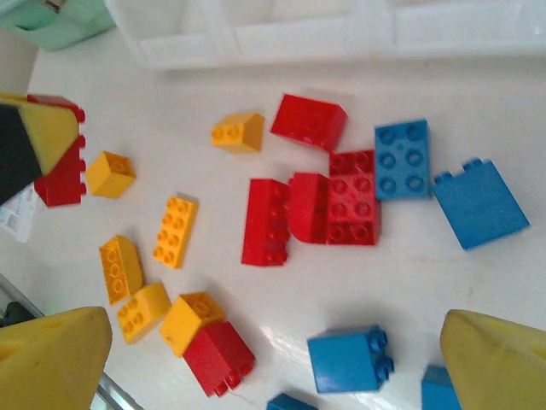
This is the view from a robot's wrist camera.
**Question:** If the arm adds an item to the right end of the row formed by the small blue brick at (482, 211) and the blue cube at (350, 360), which one does it go next to, the blue cube at (350, 360) or the small blue brick at (482, 211)?
[A] the small blue brick [B] the blue cube
**Answer:** A

**Question:** If I draw an arrow from the gripper to the small blue brick at (482, 211), does it point left or right?
[A] right [B] left
**Answer:** A

